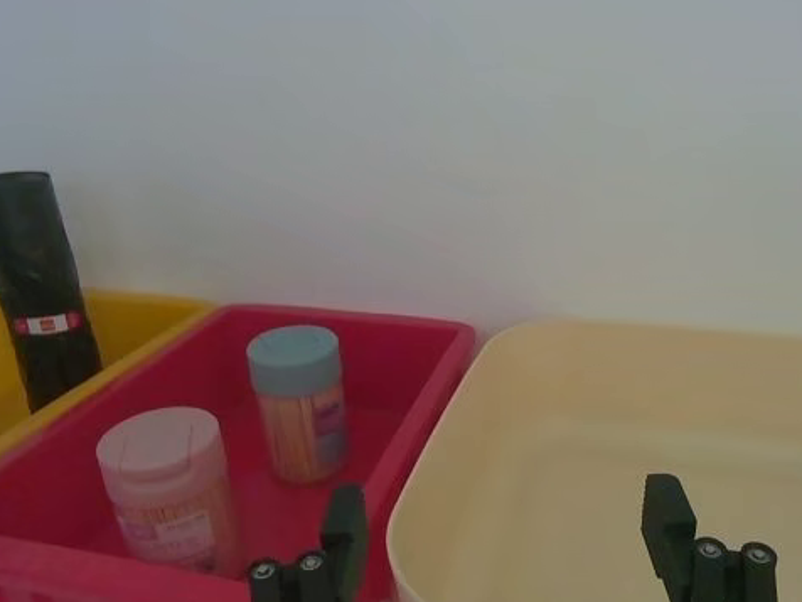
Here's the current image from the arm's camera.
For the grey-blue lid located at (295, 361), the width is 0.04 metres.
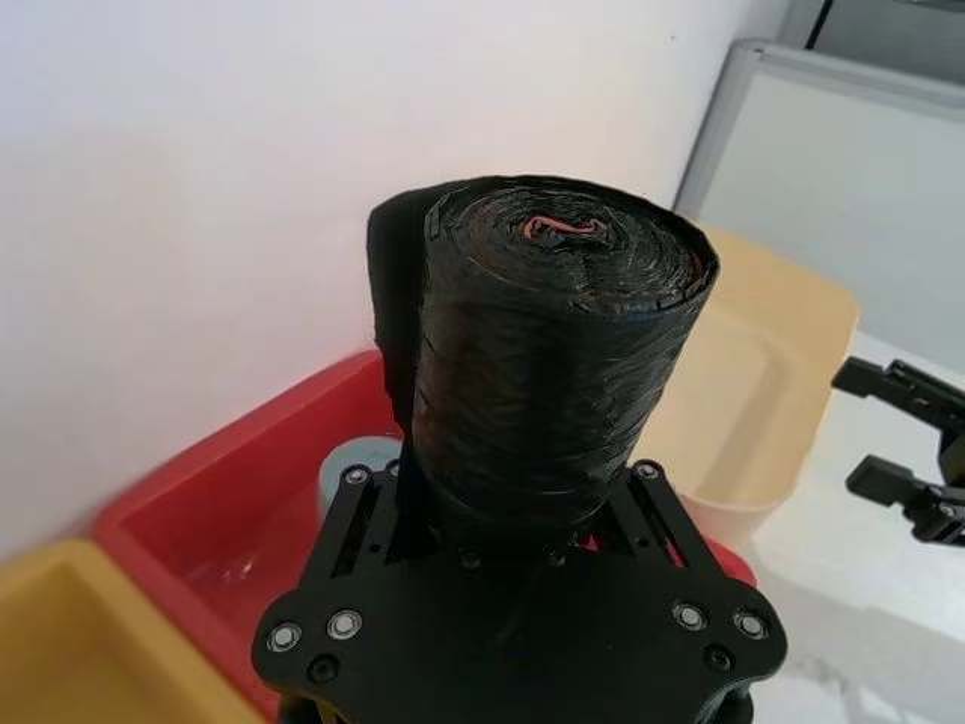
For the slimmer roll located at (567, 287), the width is 0.04 metres.
